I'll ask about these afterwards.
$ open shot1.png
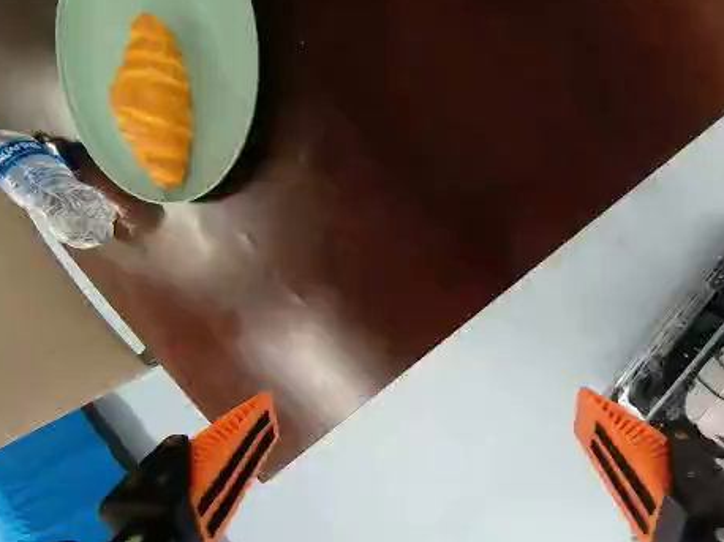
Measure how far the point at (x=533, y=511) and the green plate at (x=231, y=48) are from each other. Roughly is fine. 134 cm
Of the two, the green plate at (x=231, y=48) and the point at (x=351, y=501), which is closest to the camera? the green plate at (x=231, y=48)
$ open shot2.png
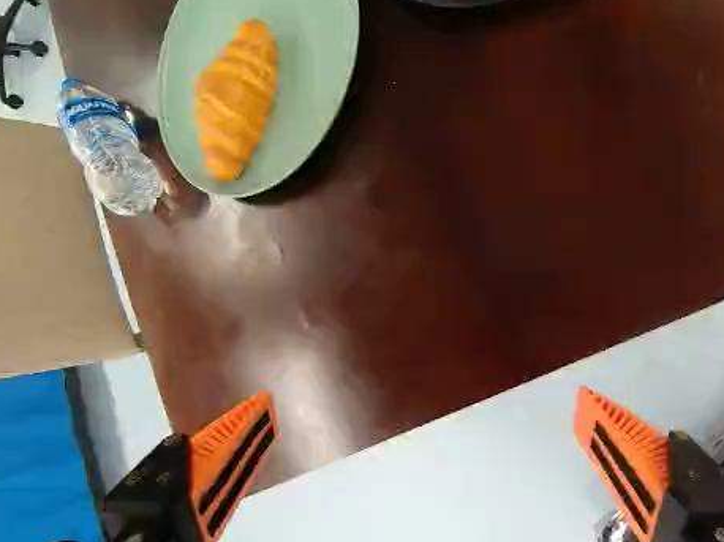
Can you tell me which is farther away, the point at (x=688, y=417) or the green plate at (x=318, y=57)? the point at (x=688, y=417)
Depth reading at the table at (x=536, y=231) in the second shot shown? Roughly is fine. 26 cm
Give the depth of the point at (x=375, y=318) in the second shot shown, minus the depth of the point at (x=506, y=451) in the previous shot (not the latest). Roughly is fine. -74 cm
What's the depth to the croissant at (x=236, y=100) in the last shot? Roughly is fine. 37 cm
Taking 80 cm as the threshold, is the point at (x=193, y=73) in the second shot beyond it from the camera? no
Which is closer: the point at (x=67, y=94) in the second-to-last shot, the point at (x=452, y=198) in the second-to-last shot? the point at (x=452, y=198) in the second-to-last shot
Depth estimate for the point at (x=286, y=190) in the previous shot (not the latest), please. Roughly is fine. 38 cm
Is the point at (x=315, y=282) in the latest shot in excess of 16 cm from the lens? yes
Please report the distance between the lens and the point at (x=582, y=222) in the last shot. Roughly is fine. 24 cm
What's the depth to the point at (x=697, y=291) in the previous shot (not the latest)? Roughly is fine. 75 cm
